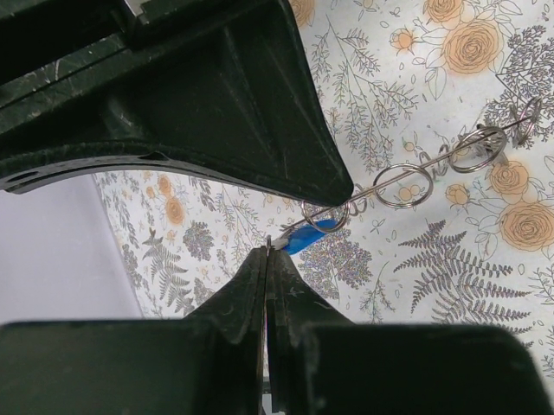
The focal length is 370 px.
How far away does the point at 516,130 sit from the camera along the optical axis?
0.923 feet

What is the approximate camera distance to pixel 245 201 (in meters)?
0.456

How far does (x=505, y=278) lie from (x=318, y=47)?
0.268 metres

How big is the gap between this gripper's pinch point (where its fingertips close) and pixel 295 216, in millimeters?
269

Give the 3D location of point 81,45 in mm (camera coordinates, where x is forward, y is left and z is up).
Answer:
(101, 53, 44)

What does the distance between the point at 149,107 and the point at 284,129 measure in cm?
4.6

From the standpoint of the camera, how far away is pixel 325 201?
145 mm

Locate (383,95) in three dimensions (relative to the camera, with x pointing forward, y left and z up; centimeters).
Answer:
(33.5, -9.6, 10.1)

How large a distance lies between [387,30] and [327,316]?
31.2 centimetres

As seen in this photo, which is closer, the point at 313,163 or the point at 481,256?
the point at 313,163

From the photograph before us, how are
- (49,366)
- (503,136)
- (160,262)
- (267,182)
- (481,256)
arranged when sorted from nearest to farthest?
(49,366), (267,182), (503,136), (481,256), (160,262)

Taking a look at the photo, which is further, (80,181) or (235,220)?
(80,181)

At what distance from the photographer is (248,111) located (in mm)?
126

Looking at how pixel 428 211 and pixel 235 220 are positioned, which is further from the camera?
pixel 235 220

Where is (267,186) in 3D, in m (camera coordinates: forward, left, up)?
(0.133, 0.003, 0.008)

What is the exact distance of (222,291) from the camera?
96 mm

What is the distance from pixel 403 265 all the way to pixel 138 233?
0.431 m

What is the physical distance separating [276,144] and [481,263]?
0.261 meters

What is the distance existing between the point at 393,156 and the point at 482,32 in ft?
0.383

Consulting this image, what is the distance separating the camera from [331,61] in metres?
0.357

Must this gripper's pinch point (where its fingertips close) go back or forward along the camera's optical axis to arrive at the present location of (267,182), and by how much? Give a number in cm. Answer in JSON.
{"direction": "back", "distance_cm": 1.8}

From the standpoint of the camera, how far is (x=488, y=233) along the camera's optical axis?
306mm

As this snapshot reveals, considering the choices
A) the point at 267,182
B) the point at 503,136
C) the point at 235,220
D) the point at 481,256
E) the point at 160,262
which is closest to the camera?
the point at 267,182

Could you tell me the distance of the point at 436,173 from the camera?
322 millimetres

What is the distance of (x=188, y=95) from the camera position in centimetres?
11.8

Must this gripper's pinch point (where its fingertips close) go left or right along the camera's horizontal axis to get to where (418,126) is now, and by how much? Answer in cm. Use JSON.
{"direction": "right", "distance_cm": 12.5}

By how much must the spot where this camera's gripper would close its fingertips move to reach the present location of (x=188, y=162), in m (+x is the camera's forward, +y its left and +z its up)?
(-0.035, 0.025, 0.034)
